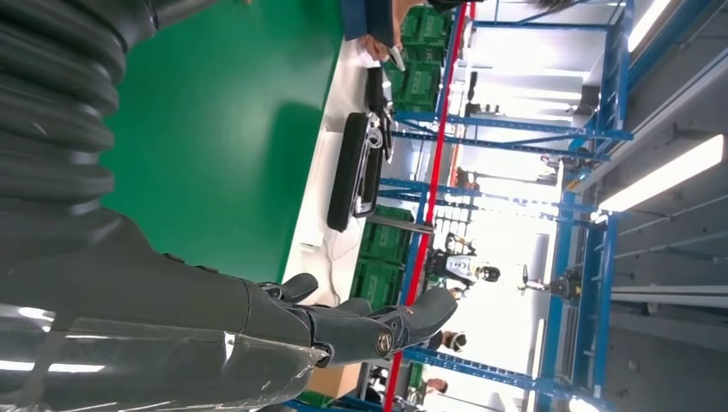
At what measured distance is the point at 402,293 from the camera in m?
2.62

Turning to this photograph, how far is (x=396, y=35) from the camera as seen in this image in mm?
833

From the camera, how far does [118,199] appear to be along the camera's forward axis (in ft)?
1.28

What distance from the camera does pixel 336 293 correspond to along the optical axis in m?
1.17
